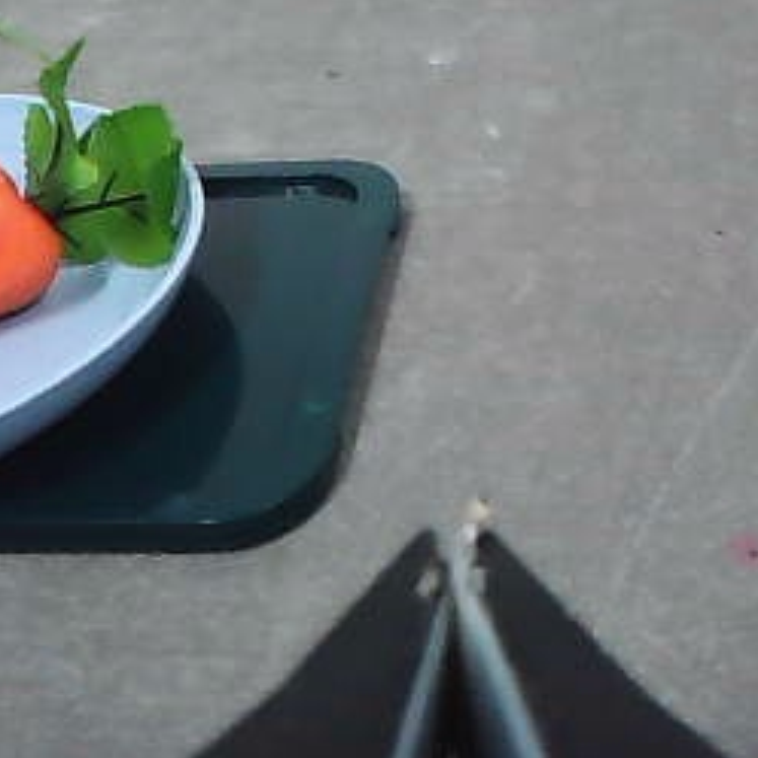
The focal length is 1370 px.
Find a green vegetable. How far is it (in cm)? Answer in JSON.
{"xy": [108, 181], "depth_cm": 37.0}
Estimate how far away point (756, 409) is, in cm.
32.8
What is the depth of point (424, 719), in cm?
9.9
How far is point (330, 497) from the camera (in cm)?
31.6
